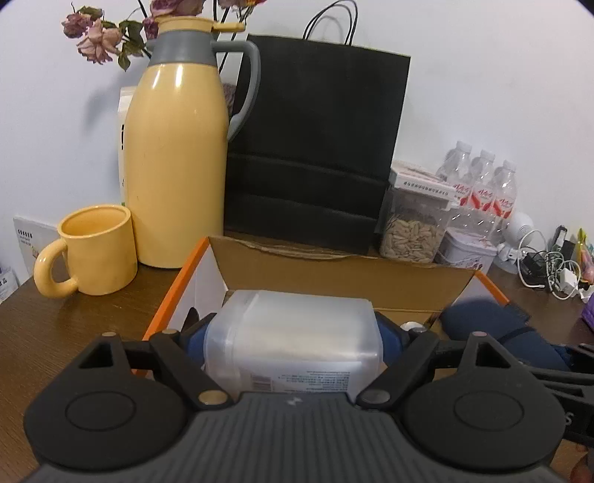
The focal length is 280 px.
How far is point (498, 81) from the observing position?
1.239 feet

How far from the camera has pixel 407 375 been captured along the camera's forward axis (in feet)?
0.223

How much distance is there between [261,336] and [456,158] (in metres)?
0.518

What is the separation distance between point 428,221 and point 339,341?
0.372 m

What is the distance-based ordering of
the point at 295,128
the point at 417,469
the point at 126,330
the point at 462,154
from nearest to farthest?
the point at 417,469
the point at 126,330
the point at 295,128
the point at 462,154

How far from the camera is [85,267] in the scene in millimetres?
236

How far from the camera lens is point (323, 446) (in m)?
0.044

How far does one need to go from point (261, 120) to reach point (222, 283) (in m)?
0.253

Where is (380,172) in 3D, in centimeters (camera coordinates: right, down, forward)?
(12.7, -11.4, 39.2)

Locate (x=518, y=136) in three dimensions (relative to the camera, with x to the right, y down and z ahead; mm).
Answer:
(487, -244, 421)

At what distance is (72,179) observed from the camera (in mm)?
567

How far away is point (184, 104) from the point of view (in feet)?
0.839

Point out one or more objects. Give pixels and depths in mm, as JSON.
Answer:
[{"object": "matt black paper bag", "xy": [315, 148], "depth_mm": 396}, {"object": "glossy yellow thermos jug", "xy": [176, 163], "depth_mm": 277}]

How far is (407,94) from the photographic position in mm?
431

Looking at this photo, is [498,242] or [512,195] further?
[498,242]

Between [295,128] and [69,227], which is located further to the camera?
[295,128]

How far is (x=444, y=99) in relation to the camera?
1.384 ft

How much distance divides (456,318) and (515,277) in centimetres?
45.2
